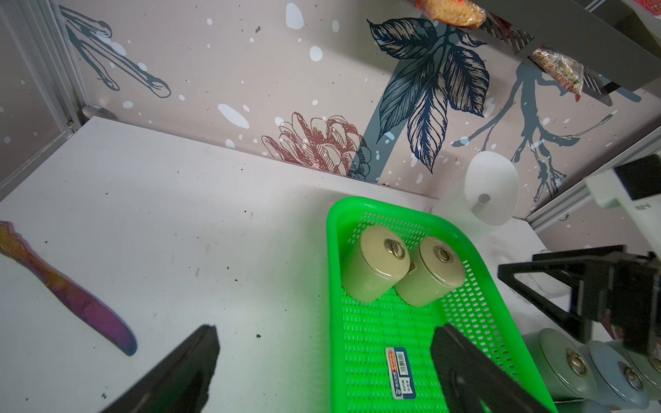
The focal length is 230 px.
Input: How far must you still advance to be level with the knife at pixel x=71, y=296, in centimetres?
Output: 11.8 centimetres
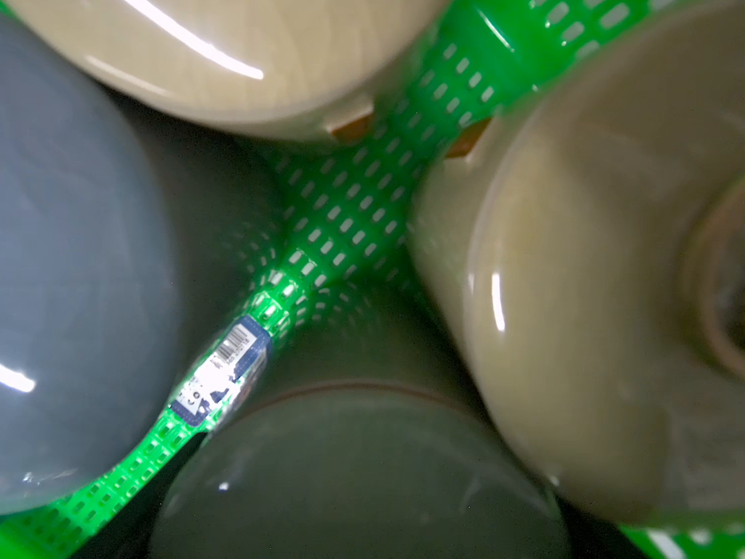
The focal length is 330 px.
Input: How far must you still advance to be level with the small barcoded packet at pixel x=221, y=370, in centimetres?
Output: 4.5 centimetres
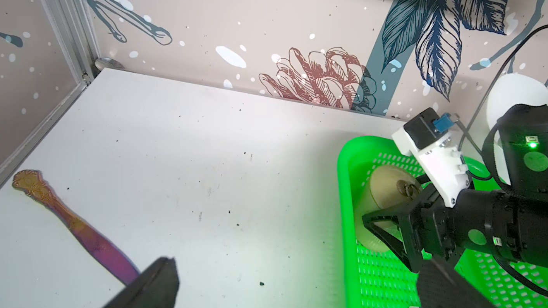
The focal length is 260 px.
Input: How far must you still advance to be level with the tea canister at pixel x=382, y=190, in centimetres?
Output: 18.0 centimetres
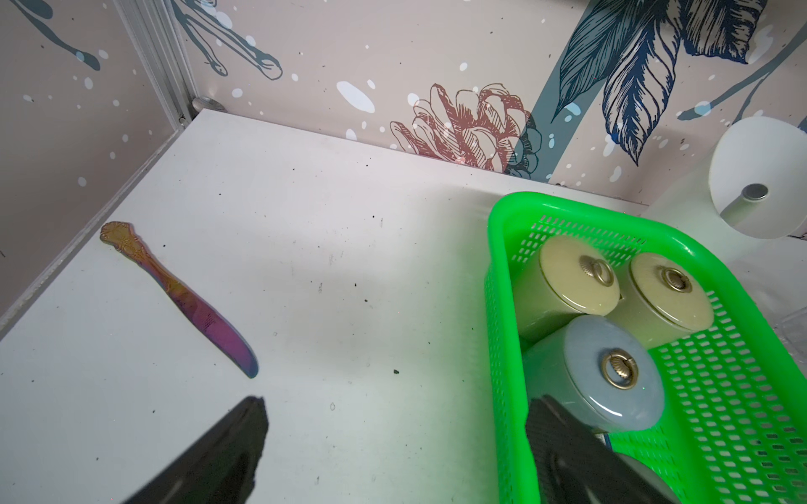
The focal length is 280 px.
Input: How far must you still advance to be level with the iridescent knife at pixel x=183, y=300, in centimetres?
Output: 15.8 centimetres
